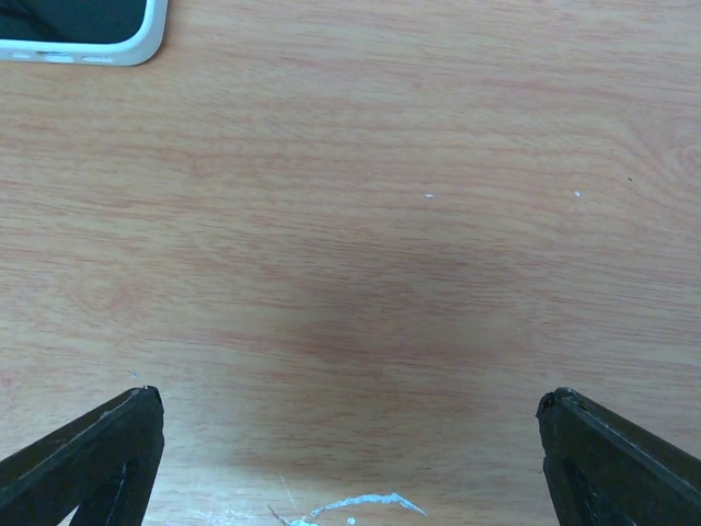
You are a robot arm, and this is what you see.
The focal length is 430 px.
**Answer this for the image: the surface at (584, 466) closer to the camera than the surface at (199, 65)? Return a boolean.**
True

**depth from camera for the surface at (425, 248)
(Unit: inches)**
Approximately 6.3 inches

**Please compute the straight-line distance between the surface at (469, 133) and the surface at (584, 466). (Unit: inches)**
Approximately 4.9 inches

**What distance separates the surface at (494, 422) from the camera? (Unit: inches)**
Approximately 5.9 inches

